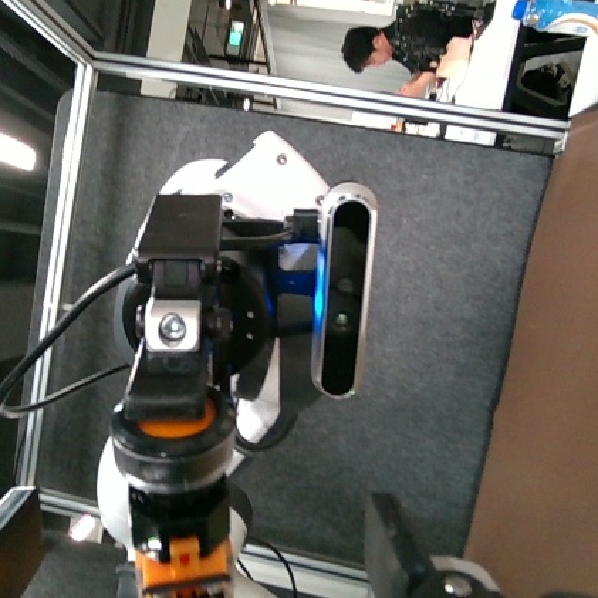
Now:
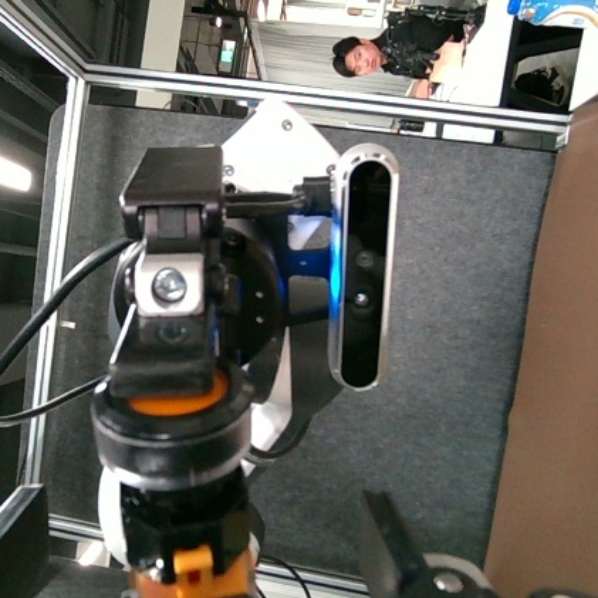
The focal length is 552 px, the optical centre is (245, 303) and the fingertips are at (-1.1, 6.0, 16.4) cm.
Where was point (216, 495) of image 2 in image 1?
[204, 498]
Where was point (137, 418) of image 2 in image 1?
[144, 438]
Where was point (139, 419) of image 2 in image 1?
[147, 439]
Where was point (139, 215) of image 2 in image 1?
[149, 265]
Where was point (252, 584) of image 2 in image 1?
[231, 565]
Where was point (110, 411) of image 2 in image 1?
[124, 431]
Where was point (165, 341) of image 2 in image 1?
[168, 370]
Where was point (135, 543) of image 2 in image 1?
[139, 532]
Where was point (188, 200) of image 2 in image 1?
[189, 255]
